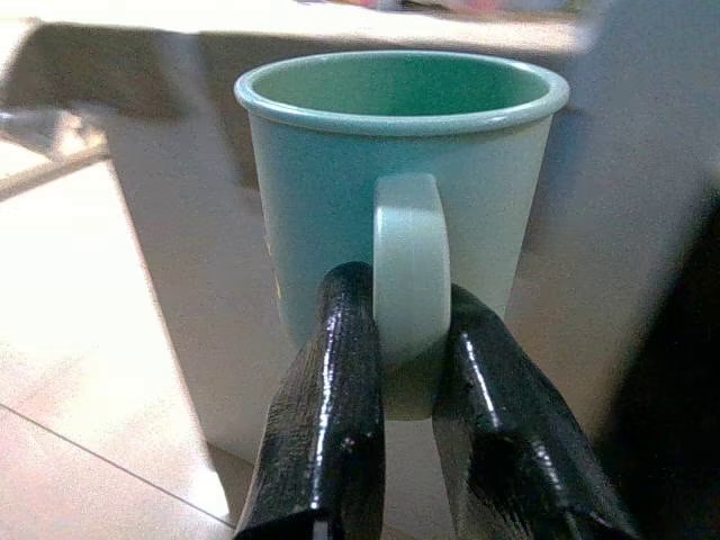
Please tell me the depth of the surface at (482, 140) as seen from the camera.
9.1 centimetres.
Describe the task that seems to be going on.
Gripping a mug by its handle
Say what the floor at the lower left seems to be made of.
Light-coloured tiles
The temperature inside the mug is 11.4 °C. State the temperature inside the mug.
11.4 °C
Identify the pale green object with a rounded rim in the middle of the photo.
It is a mug with a handle.
